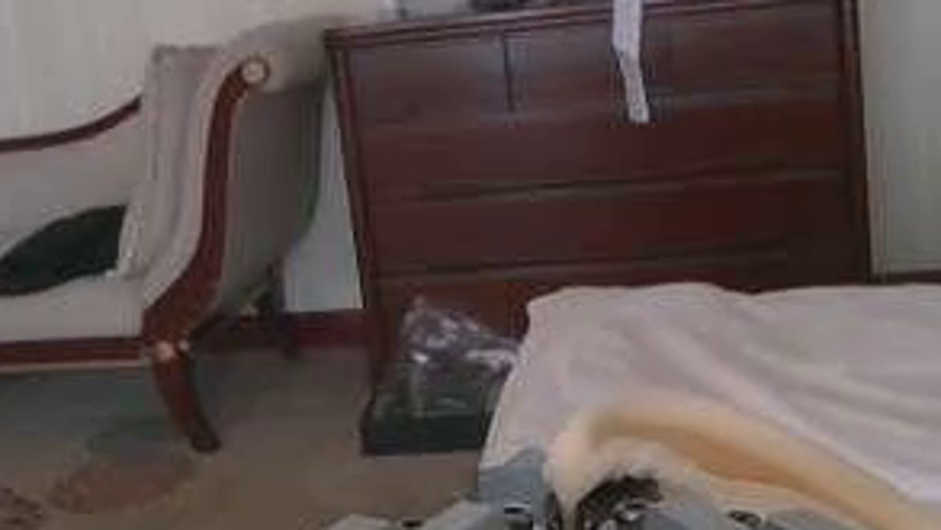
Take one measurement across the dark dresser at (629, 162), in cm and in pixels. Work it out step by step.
Physical span ≈ 115.3 cm
Edge pixels: (350, 201), (862, 131)
Span in pixels = √((862 - 350)² + (201 - 131)²) = 517 px
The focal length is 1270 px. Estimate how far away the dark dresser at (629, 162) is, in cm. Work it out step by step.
Depth = focal length · physical span / span in pixels = 1270 · 115.3 / 517 = 283.2 cm
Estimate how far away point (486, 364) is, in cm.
286.7
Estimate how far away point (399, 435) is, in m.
2.685
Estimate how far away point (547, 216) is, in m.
2.872
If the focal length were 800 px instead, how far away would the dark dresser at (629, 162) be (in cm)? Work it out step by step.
Depth = focal length · physical span / span in pixels = 800 · 115.3 / 517 = 178.4 cm
